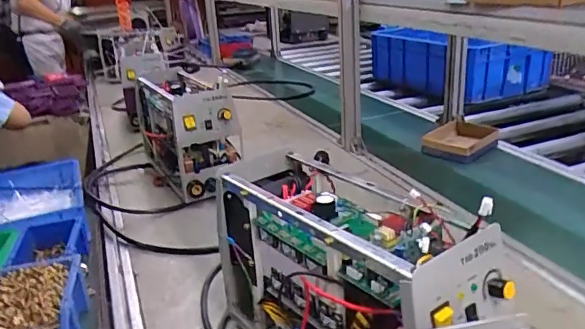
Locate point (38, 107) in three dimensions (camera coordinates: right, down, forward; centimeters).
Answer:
(-115.1, -25.8, 224.9)

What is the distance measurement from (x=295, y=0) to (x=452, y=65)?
567 millimetres

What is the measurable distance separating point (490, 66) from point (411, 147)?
543 mm

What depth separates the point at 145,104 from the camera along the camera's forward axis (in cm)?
130.1

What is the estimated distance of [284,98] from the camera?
78.72 inches

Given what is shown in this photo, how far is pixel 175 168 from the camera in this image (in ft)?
3.977

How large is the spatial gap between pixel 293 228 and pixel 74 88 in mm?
1979

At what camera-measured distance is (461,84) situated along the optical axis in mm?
1682

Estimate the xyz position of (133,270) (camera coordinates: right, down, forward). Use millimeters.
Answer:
(-289, 193, 900)

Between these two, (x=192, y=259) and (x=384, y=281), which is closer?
(x=384, y=281)

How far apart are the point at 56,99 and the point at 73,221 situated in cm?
151.4

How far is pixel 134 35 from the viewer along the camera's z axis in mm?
2632

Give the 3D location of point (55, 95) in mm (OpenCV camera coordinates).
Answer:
(-1078, -316, 2255)

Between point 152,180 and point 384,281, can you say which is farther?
point 152,180

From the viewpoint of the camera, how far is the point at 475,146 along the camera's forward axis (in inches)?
48.84

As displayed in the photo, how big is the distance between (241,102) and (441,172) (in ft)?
3.069

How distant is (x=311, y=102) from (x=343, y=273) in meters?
1.430

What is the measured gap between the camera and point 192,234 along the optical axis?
982 mm

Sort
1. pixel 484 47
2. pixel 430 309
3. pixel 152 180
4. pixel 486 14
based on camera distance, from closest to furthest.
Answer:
pixel 430 309 < pixel 486 14 < pixel 152 180 < pixel 484 47

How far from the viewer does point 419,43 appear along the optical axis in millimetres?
1867

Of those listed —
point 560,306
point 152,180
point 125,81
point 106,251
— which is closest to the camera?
point 560,306

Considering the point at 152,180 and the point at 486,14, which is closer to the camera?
the point at 486,14

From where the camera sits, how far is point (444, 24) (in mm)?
945
